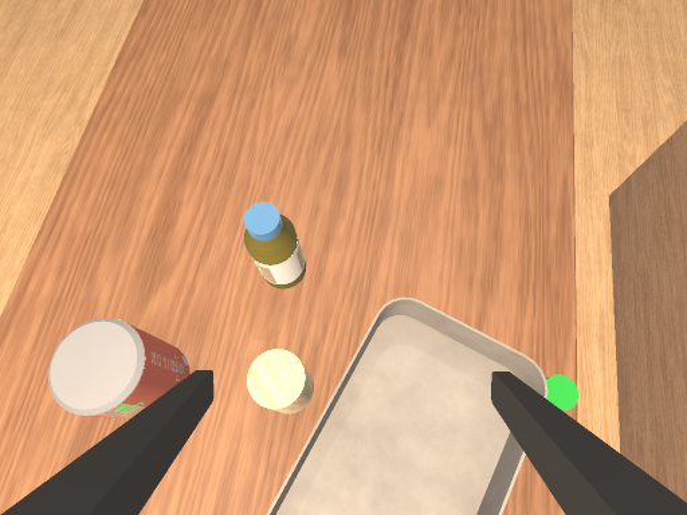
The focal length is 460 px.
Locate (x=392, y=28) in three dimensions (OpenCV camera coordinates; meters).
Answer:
(0.065, -0.304, 0.608)

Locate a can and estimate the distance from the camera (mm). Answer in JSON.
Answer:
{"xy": [113, 369], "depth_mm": 345}

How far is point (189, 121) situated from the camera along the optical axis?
0.564 m

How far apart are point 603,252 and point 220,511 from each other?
108.1 cm

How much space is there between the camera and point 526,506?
1.310 ft

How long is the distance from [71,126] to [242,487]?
51.39 inches

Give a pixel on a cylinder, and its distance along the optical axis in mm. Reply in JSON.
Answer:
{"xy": [279, 381], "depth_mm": 370}

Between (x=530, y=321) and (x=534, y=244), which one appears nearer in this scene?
(x=530, y=321)

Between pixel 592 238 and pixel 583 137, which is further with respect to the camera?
pixel 583 137

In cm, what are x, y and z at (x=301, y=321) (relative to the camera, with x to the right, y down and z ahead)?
(-4.3, 6.5, 46.7)

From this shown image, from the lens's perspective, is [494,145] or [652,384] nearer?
[494,145]

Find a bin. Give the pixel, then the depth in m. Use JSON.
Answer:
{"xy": [412, 424], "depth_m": 0.424}

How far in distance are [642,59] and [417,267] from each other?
1.333m

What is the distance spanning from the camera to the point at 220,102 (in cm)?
57.3

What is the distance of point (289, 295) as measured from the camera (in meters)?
0.477

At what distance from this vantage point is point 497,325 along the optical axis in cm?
45.8

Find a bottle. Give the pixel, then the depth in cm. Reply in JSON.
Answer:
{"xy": [274, 246], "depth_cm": 39.2}

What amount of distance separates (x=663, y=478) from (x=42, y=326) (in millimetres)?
1012

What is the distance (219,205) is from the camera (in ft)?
1.702

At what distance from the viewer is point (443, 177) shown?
20.57 inches

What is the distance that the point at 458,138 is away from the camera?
54.1 centimetres
